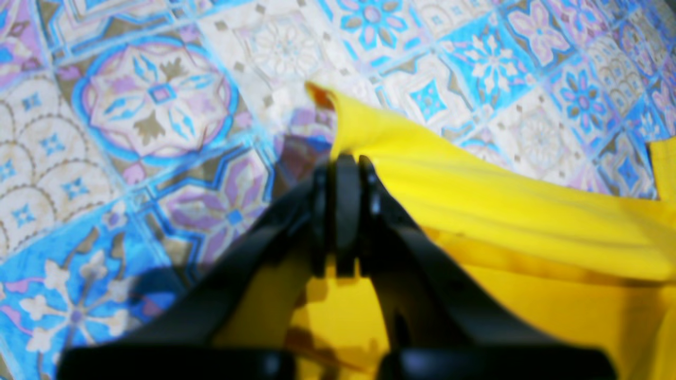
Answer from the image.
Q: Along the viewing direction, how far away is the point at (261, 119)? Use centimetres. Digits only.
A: 19.6
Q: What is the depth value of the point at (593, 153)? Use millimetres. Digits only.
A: 289
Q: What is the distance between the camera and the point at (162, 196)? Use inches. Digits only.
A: 6.7
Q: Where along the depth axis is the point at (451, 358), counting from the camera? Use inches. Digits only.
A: 1.5
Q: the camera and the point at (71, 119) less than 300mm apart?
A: Yes.
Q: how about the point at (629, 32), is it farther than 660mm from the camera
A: No.
